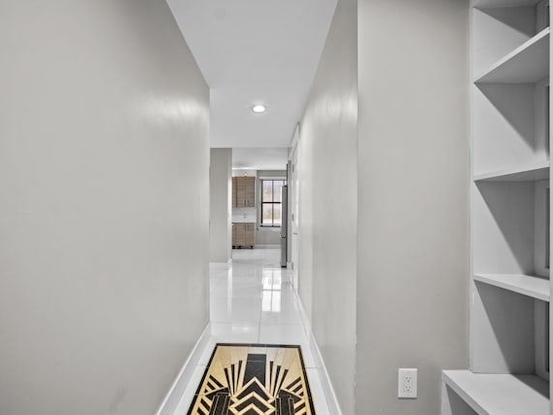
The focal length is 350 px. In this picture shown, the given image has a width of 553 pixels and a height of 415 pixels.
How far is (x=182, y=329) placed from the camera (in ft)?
7.81

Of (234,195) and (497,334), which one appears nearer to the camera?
(497,334)

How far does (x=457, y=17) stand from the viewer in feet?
5.38

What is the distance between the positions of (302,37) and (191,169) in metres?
1.24

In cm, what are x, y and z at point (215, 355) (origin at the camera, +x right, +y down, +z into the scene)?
(-52, 126, 299)

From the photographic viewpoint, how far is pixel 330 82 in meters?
2.33

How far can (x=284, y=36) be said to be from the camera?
2.46 meters

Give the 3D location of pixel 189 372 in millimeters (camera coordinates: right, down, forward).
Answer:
(-630, 1187, 2511)

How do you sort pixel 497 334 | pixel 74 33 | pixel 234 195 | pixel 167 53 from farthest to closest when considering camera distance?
pixel 234 195, pixel 167 53, pixel 497 334, pixel 74 33

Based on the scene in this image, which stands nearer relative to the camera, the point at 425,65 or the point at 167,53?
the point at 425,65

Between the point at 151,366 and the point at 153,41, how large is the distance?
168cm

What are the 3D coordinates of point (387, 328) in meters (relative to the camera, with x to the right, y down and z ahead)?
(0.50, 0.55, 1.62)

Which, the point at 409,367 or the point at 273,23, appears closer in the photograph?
the point at 409,367

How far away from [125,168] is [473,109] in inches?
60.9

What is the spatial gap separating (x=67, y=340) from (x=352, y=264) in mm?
1198

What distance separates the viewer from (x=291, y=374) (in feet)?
8.74

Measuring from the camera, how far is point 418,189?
64.1 inches

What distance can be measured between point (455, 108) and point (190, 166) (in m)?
1.78

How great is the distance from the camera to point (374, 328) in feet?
5.30

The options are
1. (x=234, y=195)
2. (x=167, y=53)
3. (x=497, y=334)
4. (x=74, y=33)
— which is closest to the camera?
(x=74, y=33)

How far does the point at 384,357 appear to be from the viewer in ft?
5.29

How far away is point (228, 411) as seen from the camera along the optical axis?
214cm

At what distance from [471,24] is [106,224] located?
5.87ft
